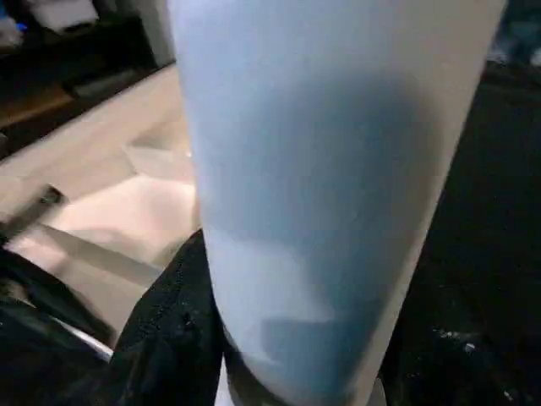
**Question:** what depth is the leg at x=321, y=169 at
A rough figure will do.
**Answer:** About 5 cm.

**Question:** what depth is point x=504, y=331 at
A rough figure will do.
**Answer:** About 21 cm.

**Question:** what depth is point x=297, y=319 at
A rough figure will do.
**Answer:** About 6 cm.

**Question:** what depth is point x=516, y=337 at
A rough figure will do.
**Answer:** About 20 cm.

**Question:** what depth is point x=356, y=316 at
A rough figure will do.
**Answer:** About 6 cm.

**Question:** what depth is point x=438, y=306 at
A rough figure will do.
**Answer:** About 7 cm.

